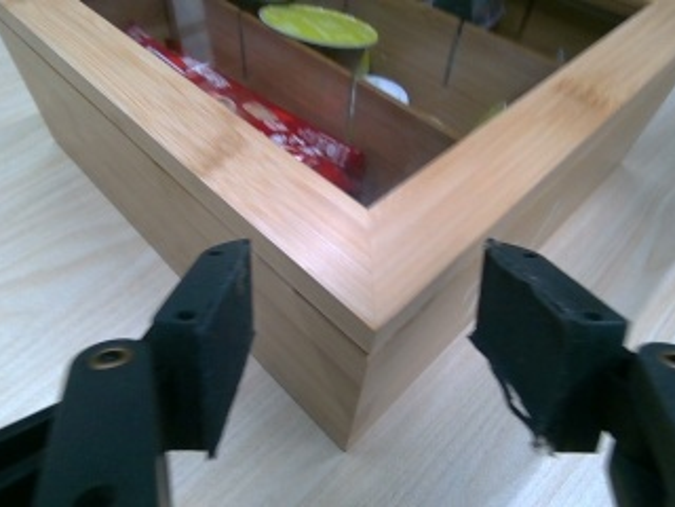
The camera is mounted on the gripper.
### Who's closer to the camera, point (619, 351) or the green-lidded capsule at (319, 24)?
point (619, 351)

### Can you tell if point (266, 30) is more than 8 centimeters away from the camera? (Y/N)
Y

